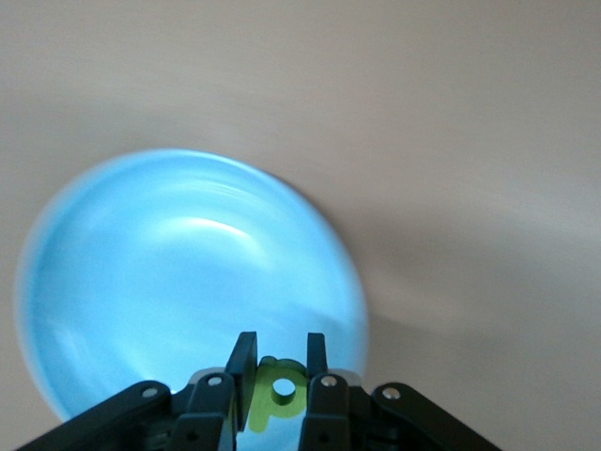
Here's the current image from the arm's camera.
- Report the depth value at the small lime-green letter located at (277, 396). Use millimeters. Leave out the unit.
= 143
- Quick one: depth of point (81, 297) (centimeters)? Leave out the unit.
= 22
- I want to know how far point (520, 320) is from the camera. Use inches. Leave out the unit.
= 8
